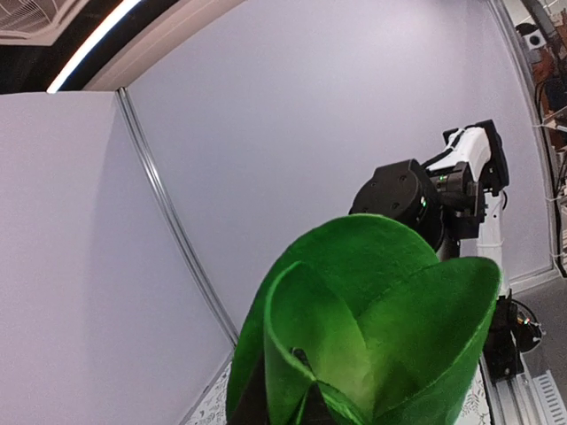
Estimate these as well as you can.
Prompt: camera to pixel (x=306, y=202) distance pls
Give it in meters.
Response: 0.759

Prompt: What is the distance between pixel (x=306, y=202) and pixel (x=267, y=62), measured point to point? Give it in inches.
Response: 14.3

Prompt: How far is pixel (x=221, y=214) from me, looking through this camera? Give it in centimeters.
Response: 85.4

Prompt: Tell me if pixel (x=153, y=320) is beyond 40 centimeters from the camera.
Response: Yes

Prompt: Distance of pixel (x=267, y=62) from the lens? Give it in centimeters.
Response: 68.4

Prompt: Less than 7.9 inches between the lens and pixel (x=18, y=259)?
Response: No

